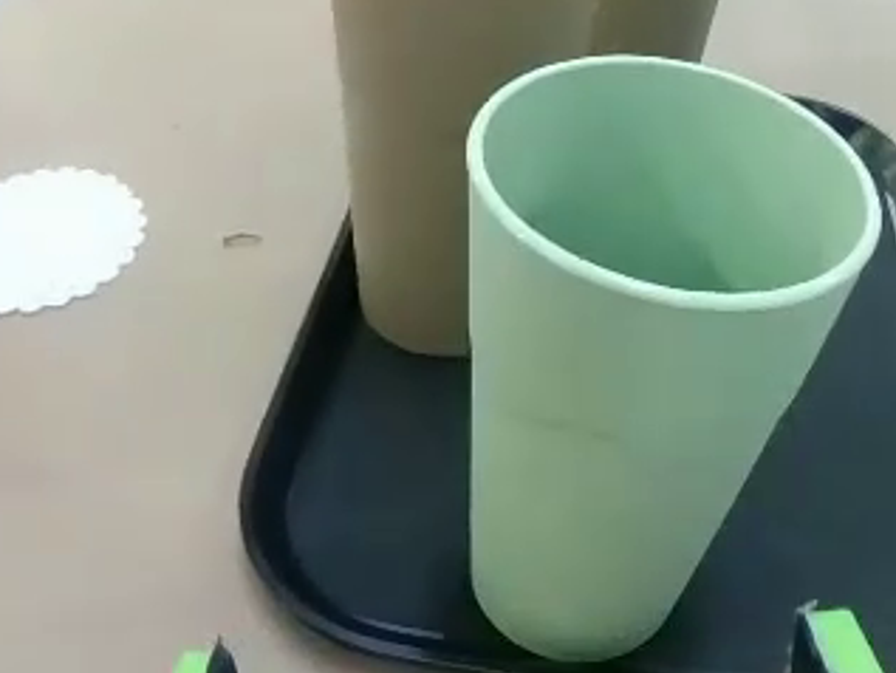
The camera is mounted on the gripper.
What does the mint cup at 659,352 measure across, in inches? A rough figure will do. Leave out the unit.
3

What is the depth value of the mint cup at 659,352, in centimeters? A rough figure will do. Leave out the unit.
19

